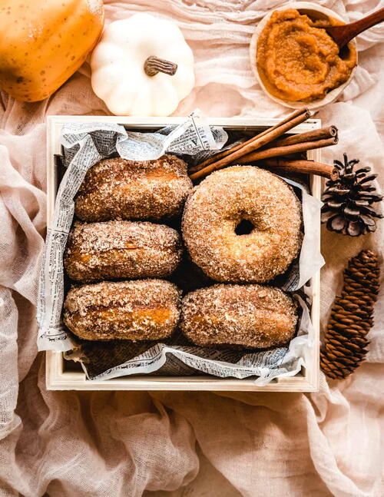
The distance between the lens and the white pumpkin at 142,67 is 24.1 inches.
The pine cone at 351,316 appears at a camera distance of 24.1 inches.
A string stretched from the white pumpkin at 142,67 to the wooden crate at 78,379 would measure 9.5 inches.
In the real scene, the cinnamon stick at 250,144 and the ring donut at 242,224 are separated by 2.4 inches, point to point.
